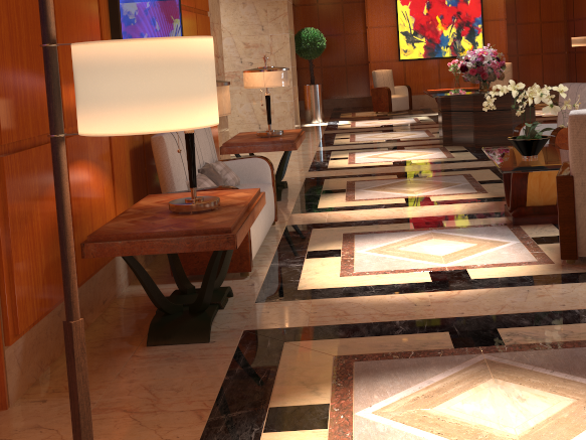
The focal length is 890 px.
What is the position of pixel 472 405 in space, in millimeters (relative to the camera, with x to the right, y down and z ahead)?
(698, 712, 3498)

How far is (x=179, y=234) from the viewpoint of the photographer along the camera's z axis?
426cm

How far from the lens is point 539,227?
21.7ft

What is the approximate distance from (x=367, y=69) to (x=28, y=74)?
743 inches

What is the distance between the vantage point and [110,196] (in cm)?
531

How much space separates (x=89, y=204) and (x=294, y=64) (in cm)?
1191

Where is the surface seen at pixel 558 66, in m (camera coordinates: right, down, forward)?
(6.78, -3.87, 22.08)

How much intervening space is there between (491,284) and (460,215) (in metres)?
2.15

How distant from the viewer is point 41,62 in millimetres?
4254

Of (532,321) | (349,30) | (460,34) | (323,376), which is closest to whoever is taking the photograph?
(323,376)

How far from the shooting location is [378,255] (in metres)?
6.11

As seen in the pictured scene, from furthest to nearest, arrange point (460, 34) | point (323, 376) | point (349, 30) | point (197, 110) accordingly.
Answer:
point (349, 30)
point (460, 34)
point (323, 376)
point (197, 110)

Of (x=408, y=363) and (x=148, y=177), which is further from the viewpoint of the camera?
(x=148, y=177)

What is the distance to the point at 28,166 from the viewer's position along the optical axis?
406cm

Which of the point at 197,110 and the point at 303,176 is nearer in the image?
the point at 197,110

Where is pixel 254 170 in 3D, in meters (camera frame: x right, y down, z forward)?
(-0.31, -0.40, 7.31)

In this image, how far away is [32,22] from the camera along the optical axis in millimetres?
4145

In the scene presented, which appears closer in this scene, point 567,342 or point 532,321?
point 567,342

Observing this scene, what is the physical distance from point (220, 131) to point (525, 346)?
617 cm

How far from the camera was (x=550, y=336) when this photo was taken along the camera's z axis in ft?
13.7

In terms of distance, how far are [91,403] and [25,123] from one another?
124 cm

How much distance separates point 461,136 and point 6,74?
9.08 metres

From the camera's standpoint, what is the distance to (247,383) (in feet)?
13.0
